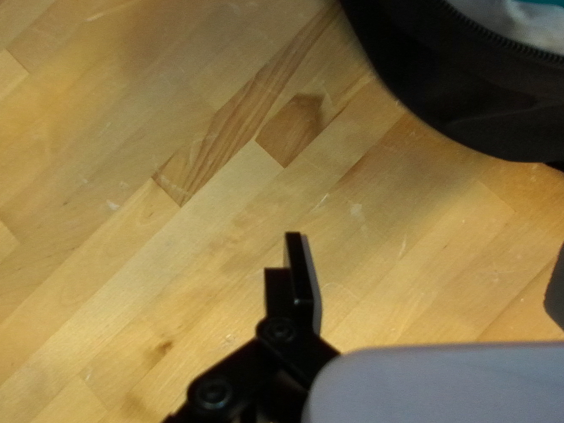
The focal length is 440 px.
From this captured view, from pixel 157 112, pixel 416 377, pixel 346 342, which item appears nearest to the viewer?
pixel 416 377

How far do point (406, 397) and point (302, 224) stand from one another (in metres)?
0.19

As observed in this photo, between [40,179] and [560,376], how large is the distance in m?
0.28

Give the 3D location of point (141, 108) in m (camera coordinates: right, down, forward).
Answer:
(-0.090, -0.066, 0.276)

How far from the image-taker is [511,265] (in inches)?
9.92

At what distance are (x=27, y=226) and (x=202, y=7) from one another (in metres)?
0.18

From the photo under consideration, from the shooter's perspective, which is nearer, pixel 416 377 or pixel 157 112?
pixel 416 377

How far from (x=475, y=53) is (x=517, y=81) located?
0.02 meters

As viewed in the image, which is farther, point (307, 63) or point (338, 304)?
point (307, 63)

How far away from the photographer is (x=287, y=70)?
0.912 ft

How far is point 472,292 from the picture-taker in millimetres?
249

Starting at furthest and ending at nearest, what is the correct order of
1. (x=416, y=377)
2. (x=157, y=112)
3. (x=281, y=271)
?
(x=157, y=112) > (x=281, y=271) > (x=416, y=377)

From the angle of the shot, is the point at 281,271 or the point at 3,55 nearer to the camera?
the point at 281,271

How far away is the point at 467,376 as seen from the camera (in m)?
0.08

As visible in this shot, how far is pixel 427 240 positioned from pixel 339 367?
19.0 cm

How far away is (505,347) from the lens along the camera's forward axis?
84mm

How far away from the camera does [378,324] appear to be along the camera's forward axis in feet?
0.81

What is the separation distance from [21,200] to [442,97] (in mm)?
257

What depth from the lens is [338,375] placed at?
0.255 feet

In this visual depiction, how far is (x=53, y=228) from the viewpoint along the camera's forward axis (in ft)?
0.86

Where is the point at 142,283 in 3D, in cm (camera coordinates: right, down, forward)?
(-8.2, 4.2, 25.4)

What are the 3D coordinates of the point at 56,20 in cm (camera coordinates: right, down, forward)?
(-15.3, -13.0, 29.0)

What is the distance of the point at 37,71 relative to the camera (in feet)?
0.93
